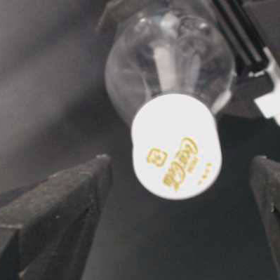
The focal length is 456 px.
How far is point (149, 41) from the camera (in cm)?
22.0
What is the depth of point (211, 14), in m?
0.258
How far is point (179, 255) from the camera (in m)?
0.412
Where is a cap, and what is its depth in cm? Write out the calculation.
Position in the image: (175, 146)
Edge pixels: (174, 93), (178, 199)
Size in the image = √((178 - 174)² + (199 - 93)²) = 106 px
Actual size ≈ 4.1 cm
Depth = focal length × actual size / size in the image = 456 × 4.1 / 106 = 17.6 cm
